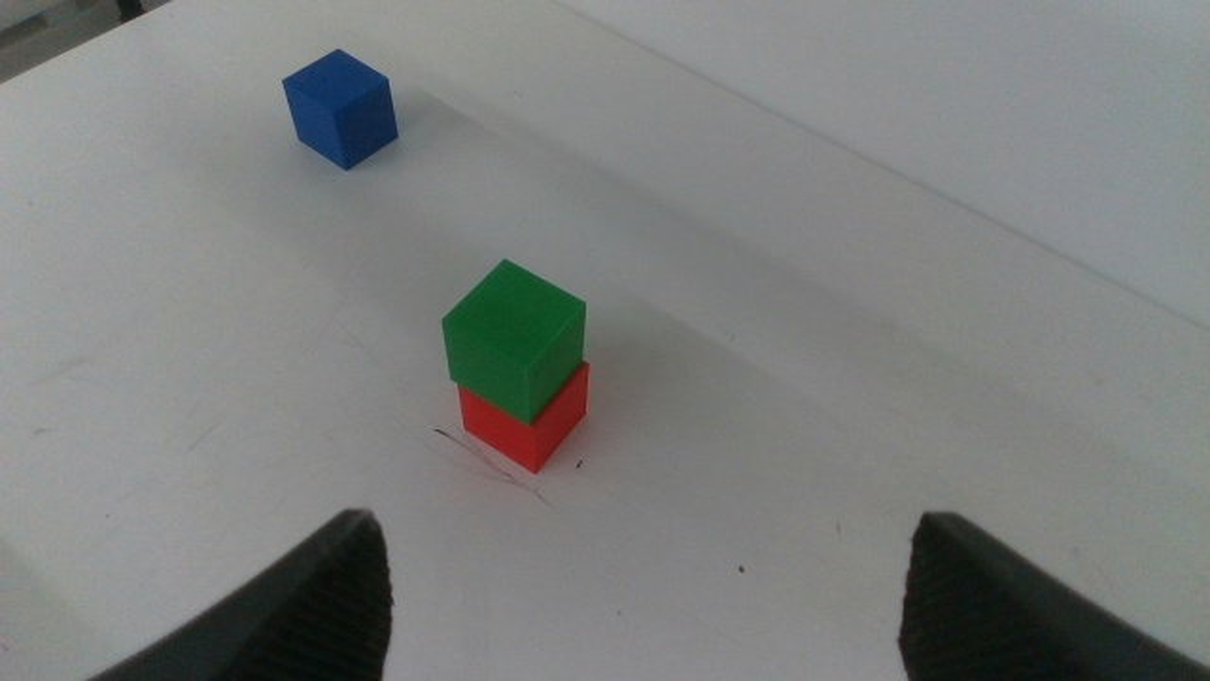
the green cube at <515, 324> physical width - 6.9 centimetres.
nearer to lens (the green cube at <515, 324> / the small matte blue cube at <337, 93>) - The green cube.
